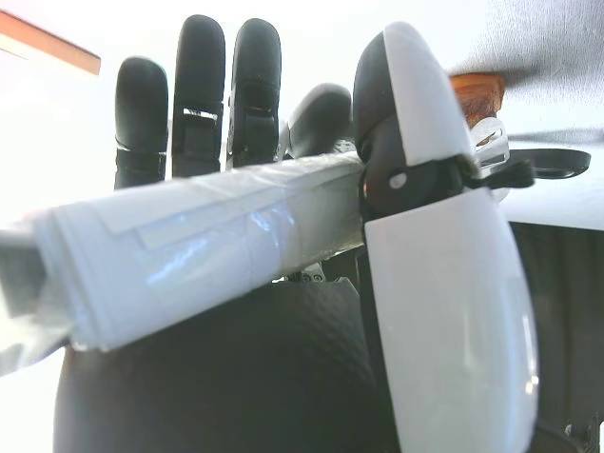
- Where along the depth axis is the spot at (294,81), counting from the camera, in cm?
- Roughly 21.8 centimetres from the viewpoint.
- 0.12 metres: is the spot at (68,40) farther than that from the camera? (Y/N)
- Y
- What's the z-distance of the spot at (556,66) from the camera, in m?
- 0.145 metres.
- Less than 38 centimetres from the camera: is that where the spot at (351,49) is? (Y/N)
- Y
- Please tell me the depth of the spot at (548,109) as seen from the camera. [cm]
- It's roughly 18.3 centimetres from the lens.
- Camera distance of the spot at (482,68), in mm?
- About 161 millimetres.
